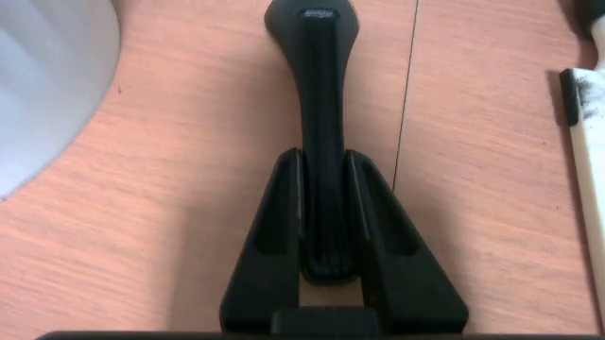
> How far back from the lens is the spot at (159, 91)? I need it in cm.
15.0
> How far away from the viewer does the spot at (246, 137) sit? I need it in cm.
14.0
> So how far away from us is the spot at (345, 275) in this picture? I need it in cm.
10.9
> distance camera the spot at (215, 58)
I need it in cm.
15.9
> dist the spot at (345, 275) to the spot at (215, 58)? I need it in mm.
123
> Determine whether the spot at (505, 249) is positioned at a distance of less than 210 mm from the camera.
Yes.
